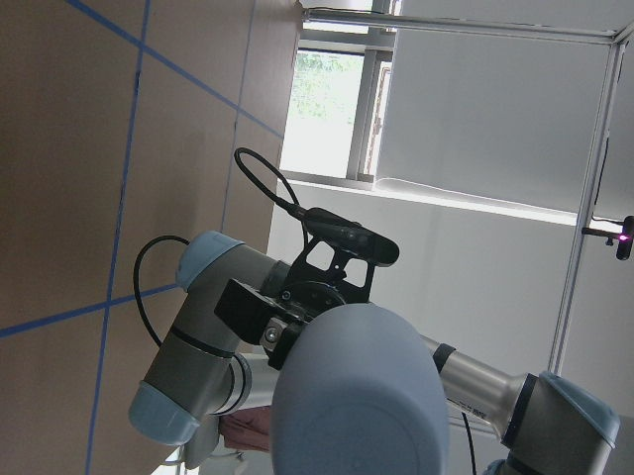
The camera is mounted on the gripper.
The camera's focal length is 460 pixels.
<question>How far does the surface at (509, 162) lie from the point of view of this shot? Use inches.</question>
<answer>Roughly 93 in.</answer>
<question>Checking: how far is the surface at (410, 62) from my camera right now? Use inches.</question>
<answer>Its depth is about 96 in.</answer>
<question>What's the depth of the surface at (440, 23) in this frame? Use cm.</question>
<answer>Estimated at 134 cm.</answer>
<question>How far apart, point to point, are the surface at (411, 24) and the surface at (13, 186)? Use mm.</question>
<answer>That's roughly 1190 mm.</answer>
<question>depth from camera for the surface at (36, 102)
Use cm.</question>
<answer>That's 52 cm.</answer>
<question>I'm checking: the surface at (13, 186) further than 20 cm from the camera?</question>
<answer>Yes</answer>
